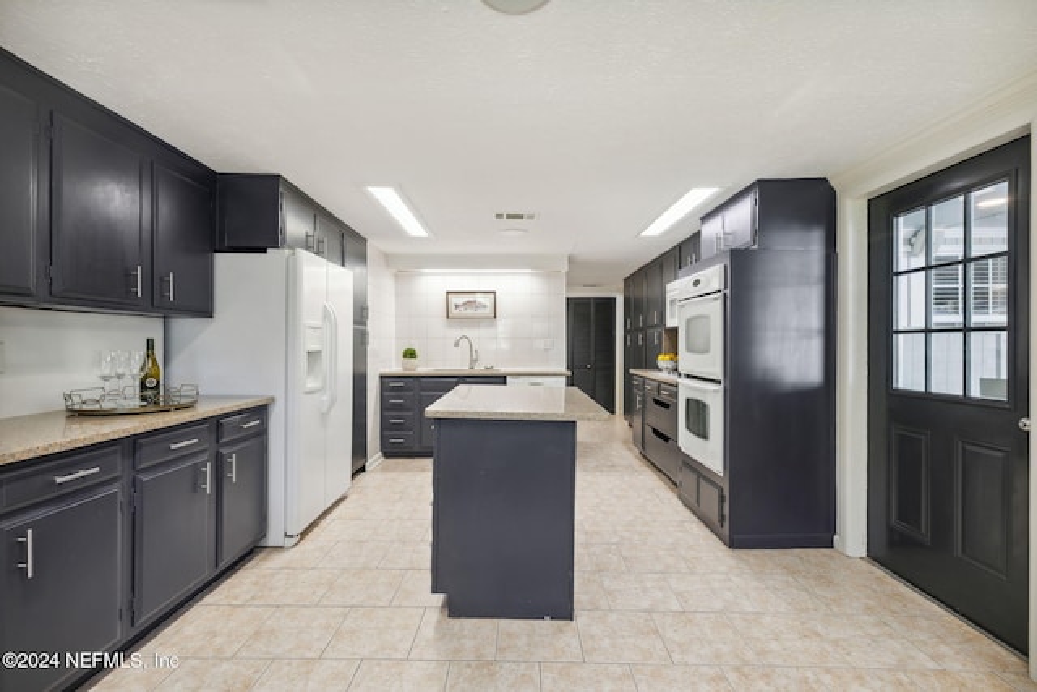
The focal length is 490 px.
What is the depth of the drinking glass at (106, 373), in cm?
225.4
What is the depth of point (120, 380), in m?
2.290
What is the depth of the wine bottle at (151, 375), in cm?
250.6
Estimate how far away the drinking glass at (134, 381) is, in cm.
235.0
